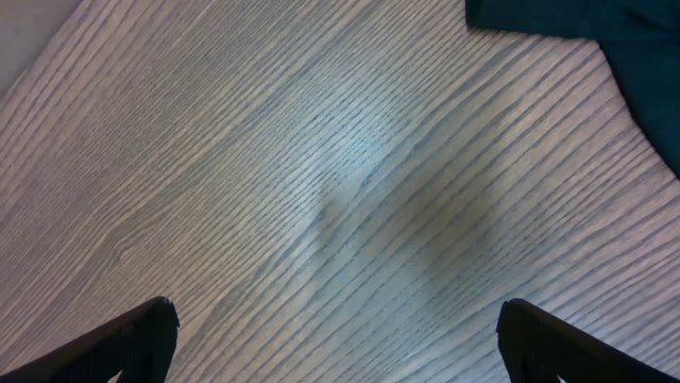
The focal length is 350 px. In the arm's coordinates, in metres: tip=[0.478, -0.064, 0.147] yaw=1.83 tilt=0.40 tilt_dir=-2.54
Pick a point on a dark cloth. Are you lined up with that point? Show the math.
Dark cloth: pixel (633, 26)
Where the gripper would land: (368, 227)
Offset right in the image ≈ 0.161 m
Offset up in the image ≈ 0.129 m
Image right, in the arm's axes = (cos(yaw), sin(yaw)) = (cos(1.83), sin(1.83)) = (-0.256, 0.967)
Image up, in the arm's axes = (-sin(yaw), cos(yaw)) = (-0.967, -0.256)
Move = offset right × image right + offset up × image up = 0.161 × (-0.256, 0.967) + 0.129 × (-0.967, -0.256) = (-0.166, 0.123) m
Goal = tip + move = (0.478, -0.064) + (-0.166, 0.123) = (0.312, 0.059) m
Distance to move = √((-0.166)² + 0.123²) = 0.207 m
Lined up (within 0.02 m)? 0.207 ≥ 0.02, so no
